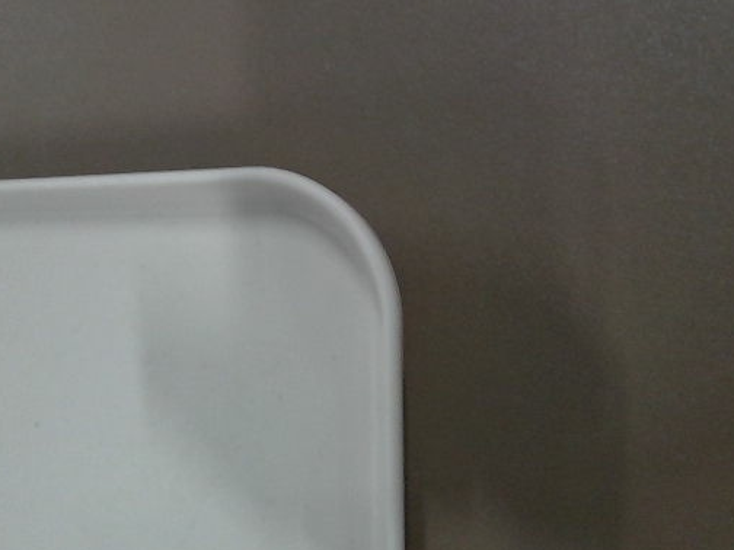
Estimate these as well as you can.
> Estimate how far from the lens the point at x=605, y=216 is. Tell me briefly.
Along the camera's viewing axis, the point at x=605, y=216 is 16.0 centimeters out.
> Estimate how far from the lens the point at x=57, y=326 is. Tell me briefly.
Along the camera's viewing axis, the point at x=57, y=326 is 20.5 centimeters out.
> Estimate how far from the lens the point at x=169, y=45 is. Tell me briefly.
Along the camera's viewing axis, the point at x=169, y=45 is 19.8 centimeters out.
